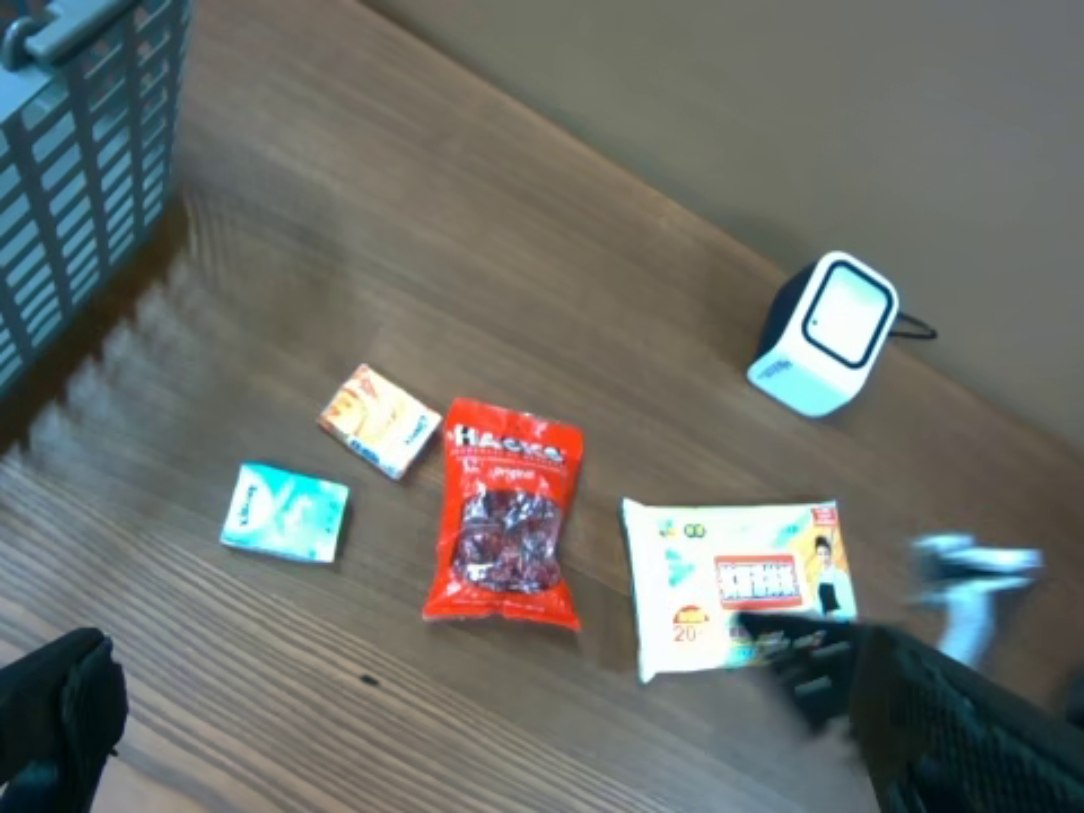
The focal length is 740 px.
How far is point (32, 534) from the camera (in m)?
0.460
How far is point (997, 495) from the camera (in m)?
0.731
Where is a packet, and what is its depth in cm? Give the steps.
Pixel: (516, 452)
Edge pixels: (501, 615), (514, 412)
Span in pixels = √((514 - 501)² + (615 - 412)²) = 203 px
Physical span ≈ 15.3 cm
Depth = focal length · physical span / span in pixels = 740 · 15.3 / 203 = 55.8 cm
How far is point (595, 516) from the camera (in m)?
0.585
